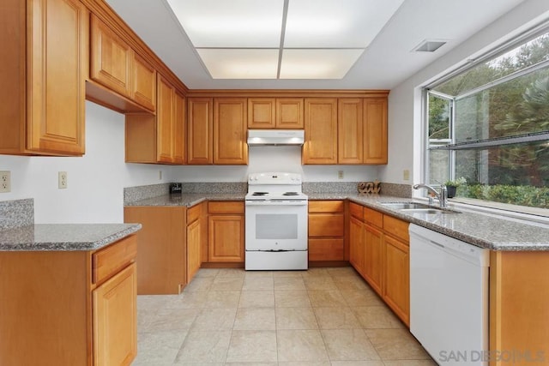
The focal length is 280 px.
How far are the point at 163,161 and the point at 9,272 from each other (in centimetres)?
181

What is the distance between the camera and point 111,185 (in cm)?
247

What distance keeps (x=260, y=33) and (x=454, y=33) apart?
148 cm

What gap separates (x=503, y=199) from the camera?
2143mm

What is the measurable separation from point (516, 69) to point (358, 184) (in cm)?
224

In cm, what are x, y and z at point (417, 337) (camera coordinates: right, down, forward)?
(94, 102, 187)

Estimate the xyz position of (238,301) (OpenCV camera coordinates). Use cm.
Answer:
(-34, 109, 261)

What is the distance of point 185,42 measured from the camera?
2.32 meters

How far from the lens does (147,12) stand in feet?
6.19

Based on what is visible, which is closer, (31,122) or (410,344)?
(31,122)

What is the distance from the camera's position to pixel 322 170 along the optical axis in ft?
13.3

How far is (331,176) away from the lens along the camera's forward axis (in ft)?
13.4

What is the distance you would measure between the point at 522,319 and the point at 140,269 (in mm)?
2830

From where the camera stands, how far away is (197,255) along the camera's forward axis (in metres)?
3.18

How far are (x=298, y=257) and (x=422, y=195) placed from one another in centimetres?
156

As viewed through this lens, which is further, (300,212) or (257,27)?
(300,212)

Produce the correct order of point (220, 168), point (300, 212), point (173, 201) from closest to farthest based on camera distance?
point (173, 201) < point (300, 212) < point (220, 168)

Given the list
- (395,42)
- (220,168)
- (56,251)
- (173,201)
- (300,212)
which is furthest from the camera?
(220,168)

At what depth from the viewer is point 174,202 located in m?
2.83

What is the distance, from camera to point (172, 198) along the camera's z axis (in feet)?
10.7

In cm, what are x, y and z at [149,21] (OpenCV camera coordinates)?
(-88, -114, 201)

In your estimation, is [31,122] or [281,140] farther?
[281,140]

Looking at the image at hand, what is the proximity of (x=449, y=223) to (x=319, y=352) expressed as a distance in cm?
117
